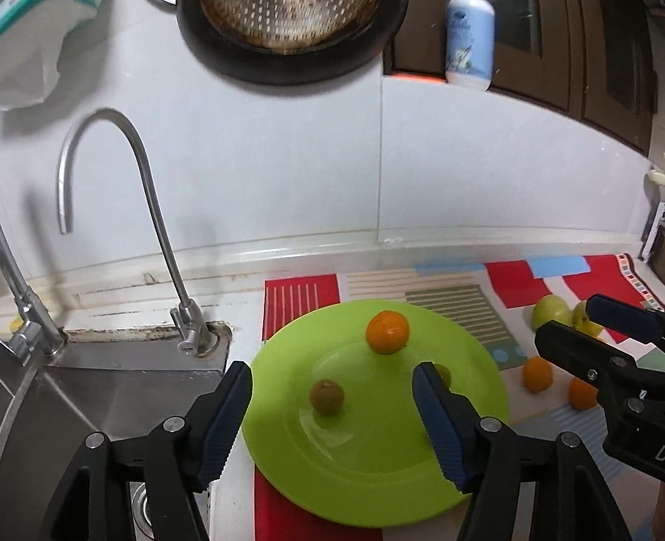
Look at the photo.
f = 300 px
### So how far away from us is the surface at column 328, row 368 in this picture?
~25.3 cm

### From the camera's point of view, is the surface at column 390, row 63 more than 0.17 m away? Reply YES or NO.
YES

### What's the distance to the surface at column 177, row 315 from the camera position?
~24.6 cm

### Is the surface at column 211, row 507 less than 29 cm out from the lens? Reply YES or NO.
YES

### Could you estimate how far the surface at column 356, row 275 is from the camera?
~36.1 cm

